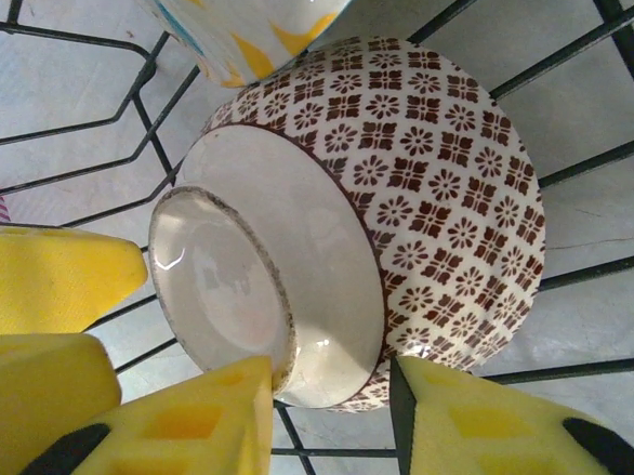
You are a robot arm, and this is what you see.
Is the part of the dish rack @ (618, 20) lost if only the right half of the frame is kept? no
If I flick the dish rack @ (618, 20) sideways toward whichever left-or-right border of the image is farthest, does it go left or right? left
